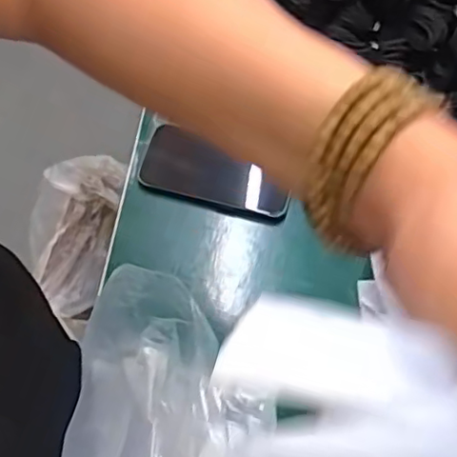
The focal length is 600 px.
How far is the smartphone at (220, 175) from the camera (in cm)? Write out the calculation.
Opposite edges: (144, 153), (287, 207)
Real size parallel to the image plane ~ 15.4 cm
Size in the image = sqrt((287 - 144)**2 + (207 - 153)**2) = 153 px
Distance = focal length * real size / size in the image = 600 * 15.4 / 153 = 60.4 cm
